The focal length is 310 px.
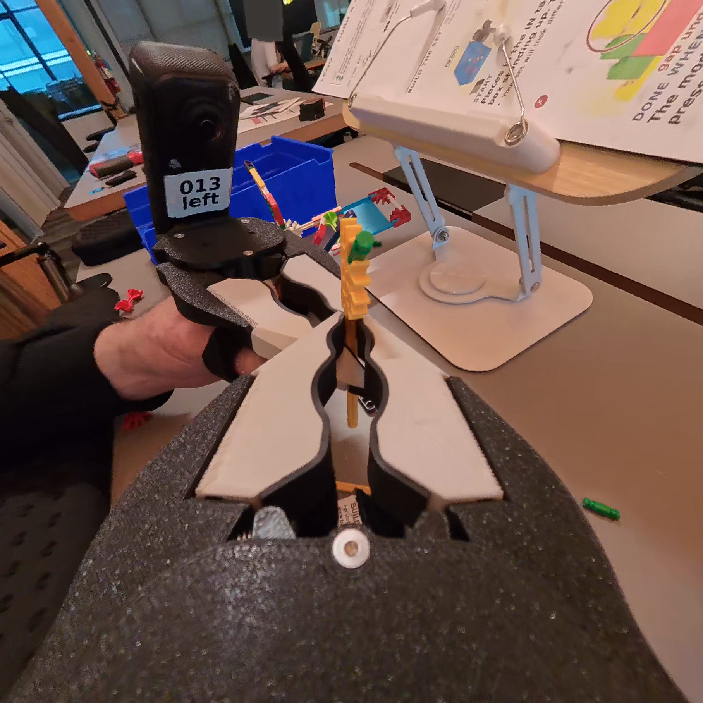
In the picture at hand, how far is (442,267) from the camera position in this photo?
0.36m

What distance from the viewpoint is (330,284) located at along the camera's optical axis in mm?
176

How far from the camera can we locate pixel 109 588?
0.166 ft

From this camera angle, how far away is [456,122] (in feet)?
0.60

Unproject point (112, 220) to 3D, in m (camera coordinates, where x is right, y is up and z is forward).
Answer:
(-0.468, 0.258, 0.613)

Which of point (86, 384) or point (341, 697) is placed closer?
point (341, 697)

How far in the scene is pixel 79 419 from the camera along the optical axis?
284mm

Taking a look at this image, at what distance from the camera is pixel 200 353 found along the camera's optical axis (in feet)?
0.71

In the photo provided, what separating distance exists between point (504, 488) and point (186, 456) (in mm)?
69

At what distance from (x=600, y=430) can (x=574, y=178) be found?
0.17 m

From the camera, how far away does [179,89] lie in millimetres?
135

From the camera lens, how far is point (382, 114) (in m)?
0.24

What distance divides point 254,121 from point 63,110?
559.7 cm

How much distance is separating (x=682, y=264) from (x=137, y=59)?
46.3 cm

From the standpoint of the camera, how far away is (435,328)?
1.039 feet

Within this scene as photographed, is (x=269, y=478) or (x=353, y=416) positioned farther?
(x=353, y=416)

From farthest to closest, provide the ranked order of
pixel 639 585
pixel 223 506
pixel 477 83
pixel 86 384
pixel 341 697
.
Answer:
pixel 86 384 → pixel 477 83 → pixel 639 585 → pixel 223 506 → pixel 341 697

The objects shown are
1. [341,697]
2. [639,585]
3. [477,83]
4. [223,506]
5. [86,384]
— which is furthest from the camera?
[86,384]

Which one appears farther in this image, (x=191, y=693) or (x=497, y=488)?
(x=497, y=488)

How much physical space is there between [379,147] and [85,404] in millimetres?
767

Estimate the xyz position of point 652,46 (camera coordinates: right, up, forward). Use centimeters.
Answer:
(13.1, 13.3, 13.2)

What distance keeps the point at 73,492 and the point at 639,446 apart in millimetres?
424

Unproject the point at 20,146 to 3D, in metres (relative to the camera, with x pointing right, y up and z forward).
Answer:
(-4.223, 2.636, 4.002)
